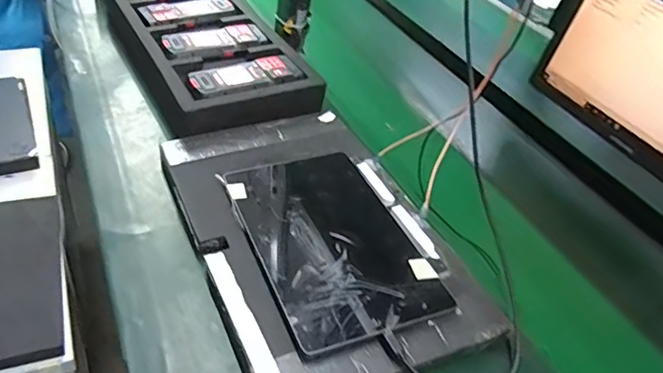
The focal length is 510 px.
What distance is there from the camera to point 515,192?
87.6 cm

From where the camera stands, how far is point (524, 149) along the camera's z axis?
874 mm

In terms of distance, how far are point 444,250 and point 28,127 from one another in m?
0.655

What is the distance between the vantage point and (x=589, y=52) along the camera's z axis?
0.783m

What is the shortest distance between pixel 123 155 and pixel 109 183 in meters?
0.060

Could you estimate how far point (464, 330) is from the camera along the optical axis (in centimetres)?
51.2

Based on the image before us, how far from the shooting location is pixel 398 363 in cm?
47.1

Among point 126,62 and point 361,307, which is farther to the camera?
point 126,62

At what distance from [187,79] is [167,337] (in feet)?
1.242

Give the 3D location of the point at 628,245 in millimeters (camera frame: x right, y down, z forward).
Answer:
(405, 82, 768)

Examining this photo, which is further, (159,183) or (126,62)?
(126,62)

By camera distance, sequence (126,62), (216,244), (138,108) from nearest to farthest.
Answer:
1. (216,244)
2. (138,108)
3. (126,62)

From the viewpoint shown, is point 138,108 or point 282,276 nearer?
point 282,276

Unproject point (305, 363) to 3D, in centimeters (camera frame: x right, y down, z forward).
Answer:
(-2.4, 15.9, 45.9)

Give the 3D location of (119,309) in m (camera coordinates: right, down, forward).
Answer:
(-0.210, 0.121, 0.483)

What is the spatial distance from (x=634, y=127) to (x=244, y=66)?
1.784 feet

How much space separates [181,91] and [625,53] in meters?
0.599

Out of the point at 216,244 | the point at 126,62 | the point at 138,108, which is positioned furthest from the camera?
the point at 126,62

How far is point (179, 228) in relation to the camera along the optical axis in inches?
22.87

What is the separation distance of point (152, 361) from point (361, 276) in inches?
8.65

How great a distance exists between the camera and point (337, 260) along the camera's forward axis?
53.5 cm

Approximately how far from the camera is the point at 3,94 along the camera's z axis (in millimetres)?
828

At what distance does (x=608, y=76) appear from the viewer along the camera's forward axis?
30.30 inches
